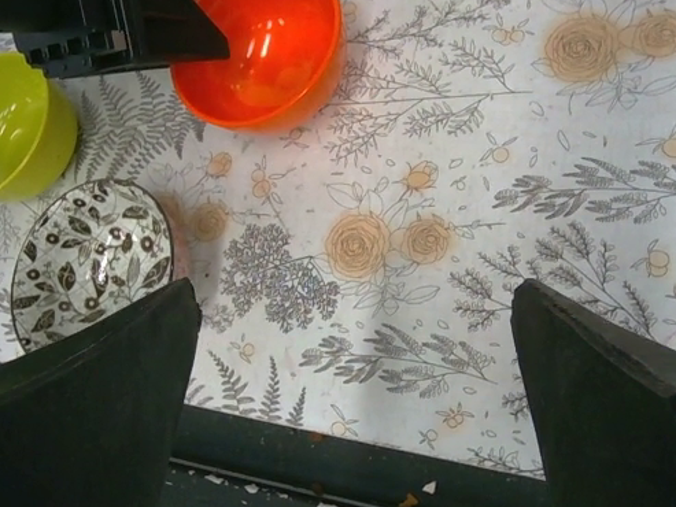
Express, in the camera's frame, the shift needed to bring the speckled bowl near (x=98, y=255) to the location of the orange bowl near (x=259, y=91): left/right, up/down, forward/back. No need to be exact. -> Right 11 cm, then up 11 cm, then back 1 cm.
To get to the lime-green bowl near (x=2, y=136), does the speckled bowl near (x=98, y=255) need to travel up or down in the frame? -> Up.
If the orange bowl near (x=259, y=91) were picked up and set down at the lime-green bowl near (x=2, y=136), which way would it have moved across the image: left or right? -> Left.
